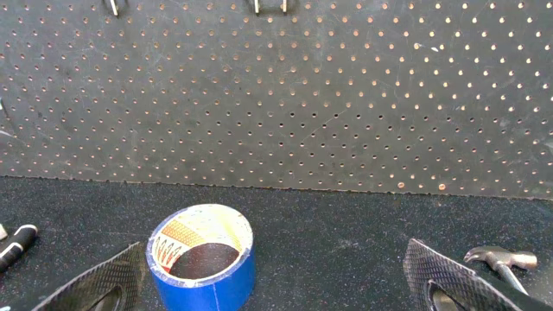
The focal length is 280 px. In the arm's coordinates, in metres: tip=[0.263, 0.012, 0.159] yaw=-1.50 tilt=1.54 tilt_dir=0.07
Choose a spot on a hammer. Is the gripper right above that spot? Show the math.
Hammer: at (500, 261)
Going straight down, the gripper lands: below the image
Error right in the image ~ 0.208 m
Error up in the image ~ 0.111 m
Image right, in the arm's axes = (cos(yaw), sin(yaw)) = (cos(-1.50), sin(-1.50)) = (0.071, -0.997)
Image up, in the arm's axes = (-sin(yaw), cos(yaw)) = (0.997, 0.071)
Move = error right * image right + error up * image up = 0.208 * (0.071, -0.997) + 0.111 * (0.997, 0.071) = (0.125, -0.199) m
New position = tip + move = (0.263, 0.012) + (0.125, -0.199) = (0.388, -0.187) m
Length of the move = sqrt(0.125**2 + (-0.199)**2) = 0.235 m
Lined up (within 0.02 m)? 0.235 >= 0.02, so no
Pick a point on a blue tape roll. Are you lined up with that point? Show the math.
Blue tape roll: at (201, 257)
Going straight down, the gripper lands: below the image
Error right in the image ~ -0.077 m
Error up in the image ~ 0.124 m
Image right, in the arm's axes = (cos(yaw), sin(yaw)) = (cos(-1.50), sin(-1.50)) = (0.071, -0.997)
Image up, in the arm's axes = (-sin(yaw), cos(yaw)) = (0.997, 0.071)
Move = error right * image right + error up * image up = -0.077 * (0.071, -0.997) + 0.124 * (0.997, 0.071) = (0.118, 0.086) m
New position = tip + move = (0.263, 0.012) + (0.118, 0.086) = (0.381, 0.098) m
Length of the move = sqrt(0.118**2 + 0.086**2) = 0.146 m
Lined up (within 0.02 m)? 0.146 >= 0.02, so no
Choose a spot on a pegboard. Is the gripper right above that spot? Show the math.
Pegboard: at (301, 95)
Going straight down, the gripper lands: below the image
Error right in the image ~ 0.026 m
Error up in the image ~ 0.242 m
Image right, in the arm's axes = (cos(yaw), sin(yaw)) = (cos(-1.50), sin(-1.50)) = (0.071, -0.997)
Image up, in the arm's axes = (-sin(yaw), cos(yaw)) = (0.997, 0.071)
Move = error right * image right + error up * image up = 0.026 * (0.071, -0.997) + 0.242 * (0.997, 0.071) = (0.243, -0.009) m
New position = tip + move = (0.263, 0.012) + (0.243, -0.009) = (0.506, 0.003) m
Length of the move = sqrt(0.243**2 + (-0.009)**2) = 0.243 m
Lined up (within 0.02 m)? 0.243 >= 0.02, so no
